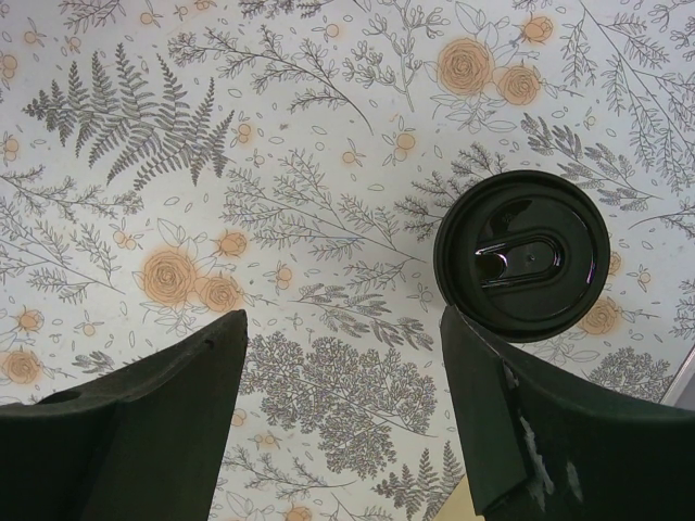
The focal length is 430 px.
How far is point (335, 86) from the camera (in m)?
0.304
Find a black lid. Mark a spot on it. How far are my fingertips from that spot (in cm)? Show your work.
Where the fingertips would meet: pixel (343, 320), depth ≈ 14.9 cm
Black lid: pixel (522, 246), depth ≈ 21.0 cm
Ahead = object depth − fingertip depth = 21.0 − 14.9 = 6.1 cm
Right of the fingertips ≈ 8.8 cm
Down from the fingertips ≈ -2.8 cm
Distance = √(ahead² + right² + down²) = √(6.1² + 8.8² + (-2.8)²) = 11.1 cm
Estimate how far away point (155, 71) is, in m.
0.308
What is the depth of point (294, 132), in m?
0.308
